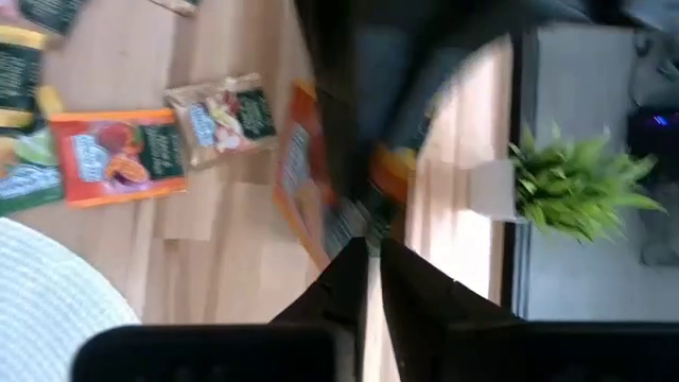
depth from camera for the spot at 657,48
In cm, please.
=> 253.7 cm
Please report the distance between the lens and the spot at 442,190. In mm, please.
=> 403 mm
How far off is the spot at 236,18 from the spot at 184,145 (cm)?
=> 11.8 cm
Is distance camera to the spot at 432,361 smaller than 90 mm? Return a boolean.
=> true
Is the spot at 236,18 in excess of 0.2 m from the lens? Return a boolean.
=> true
